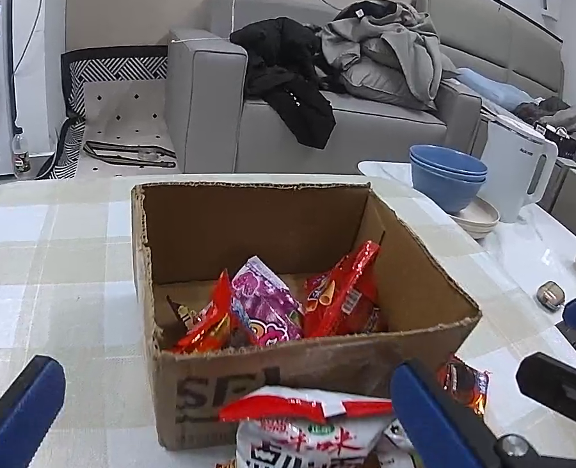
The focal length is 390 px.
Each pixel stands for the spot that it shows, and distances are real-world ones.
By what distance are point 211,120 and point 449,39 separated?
2.071 meters

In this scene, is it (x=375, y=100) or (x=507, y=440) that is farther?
(x=375, y=100)

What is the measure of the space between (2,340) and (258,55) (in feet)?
4.538

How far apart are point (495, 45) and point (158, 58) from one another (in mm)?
2564

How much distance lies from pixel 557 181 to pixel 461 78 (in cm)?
131.9

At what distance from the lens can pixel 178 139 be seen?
5.270 ft

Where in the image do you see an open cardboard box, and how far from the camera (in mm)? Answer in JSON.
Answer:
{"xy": [322, 370], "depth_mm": 202}

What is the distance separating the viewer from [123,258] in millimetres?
407

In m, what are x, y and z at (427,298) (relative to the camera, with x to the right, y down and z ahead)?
(0.102, 0.045, 0.269)

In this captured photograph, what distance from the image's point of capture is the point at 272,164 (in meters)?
1.559

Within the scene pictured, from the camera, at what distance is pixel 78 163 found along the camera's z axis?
1.579 m

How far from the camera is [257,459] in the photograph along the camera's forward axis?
0.566 ft

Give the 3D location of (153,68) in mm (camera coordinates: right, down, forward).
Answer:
(-735, -953, 1997)

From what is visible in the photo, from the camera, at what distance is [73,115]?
1.933 meters

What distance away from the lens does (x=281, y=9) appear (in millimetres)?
1946

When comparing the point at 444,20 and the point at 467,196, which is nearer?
the point at 467,196

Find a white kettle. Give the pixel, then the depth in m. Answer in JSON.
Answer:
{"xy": [518, 171], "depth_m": 0.872}

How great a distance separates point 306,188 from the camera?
330 mm

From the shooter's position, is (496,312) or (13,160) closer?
(496,312)
